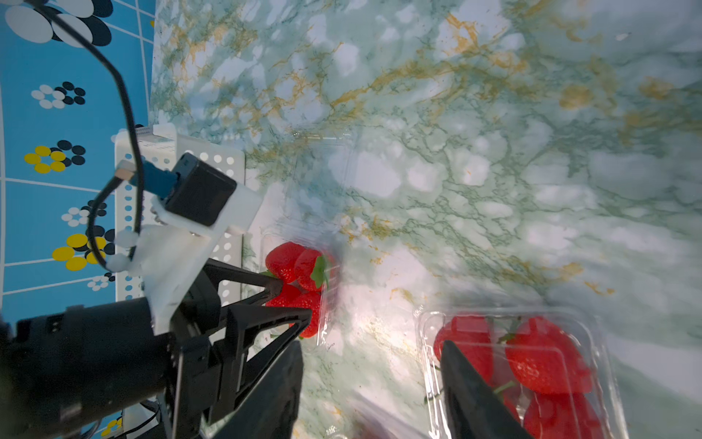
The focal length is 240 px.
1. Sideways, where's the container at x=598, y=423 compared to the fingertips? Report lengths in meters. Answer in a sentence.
The off-center distance of the container at x=598, y=423 from the gripper centerline is 0.128m right.
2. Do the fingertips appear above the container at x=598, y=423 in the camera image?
Yes.
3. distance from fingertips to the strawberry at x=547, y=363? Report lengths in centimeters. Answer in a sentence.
The gap between the jaw tips and the strawberry at x=547, y=363 is about 11.3cm.
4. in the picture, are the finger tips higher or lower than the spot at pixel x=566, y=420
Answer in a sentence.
In the picture, the finger tips appear higher than the spot at pixel x=566, y=420.
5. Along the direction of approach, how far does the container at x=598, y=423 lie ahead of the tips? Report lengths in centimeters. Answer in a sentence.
Only counting the approach direction, the container at x=598, y=423 is forward of the fingertip plane by 1.1cm.
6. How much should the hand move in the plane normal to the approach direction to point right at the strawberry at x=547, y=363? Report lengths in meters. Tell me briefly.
Go 0.101m right and 0.042m down.
